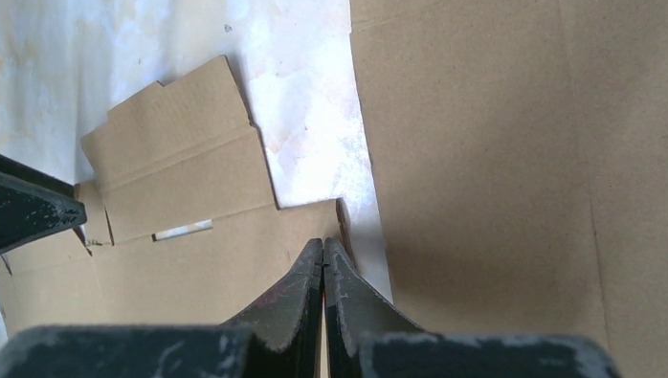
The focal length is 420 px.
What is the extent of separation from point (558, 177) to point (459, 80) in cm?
3.8

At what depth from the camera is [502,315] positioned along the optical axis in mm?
120

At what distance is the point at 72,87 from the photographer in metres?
0.24

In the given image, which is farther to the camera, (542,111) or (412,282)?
(412,282)

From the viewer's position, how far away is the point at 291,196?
163 mm

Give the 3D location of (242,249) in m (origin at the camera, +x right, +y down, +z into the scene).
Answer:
(-0.040, 0.026, 0.180)

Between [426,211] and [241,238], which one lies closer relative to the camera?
[426,211]

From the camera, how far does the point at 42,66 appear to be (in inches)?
10.27

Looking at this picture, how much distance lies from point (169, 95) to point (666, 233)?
0.628 feet

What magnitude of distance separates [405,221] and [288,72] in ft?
0.23

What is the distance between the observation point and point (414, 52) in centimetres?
12.8

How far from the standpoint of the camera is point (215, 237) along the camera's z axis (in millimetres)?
189

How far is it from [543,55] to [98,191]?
239mm

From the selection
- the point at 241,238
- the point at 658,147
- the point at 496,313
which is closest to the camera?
the point at 658,147

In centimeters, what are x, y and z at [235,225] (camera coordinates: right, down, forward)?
(-4.3, 1.6, 18.1)

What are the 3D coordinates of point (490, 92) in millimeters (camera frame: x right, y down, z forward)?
(44, -27, 117)

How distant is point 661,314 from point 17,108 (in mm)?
369

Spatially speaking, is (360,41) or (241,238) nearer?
(360,41)

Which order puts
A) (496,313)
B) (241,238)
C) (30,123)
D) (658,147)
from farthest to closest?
(30,123) > (241,238) > (496,313) > (658,147)

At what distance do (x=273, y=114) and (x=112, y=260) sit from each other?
15.2cm

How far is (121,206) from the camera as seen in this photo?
9.07 inches

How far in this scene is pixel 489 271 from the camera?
0.12 meters

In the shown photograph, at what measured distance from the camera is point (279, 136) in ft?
0.53
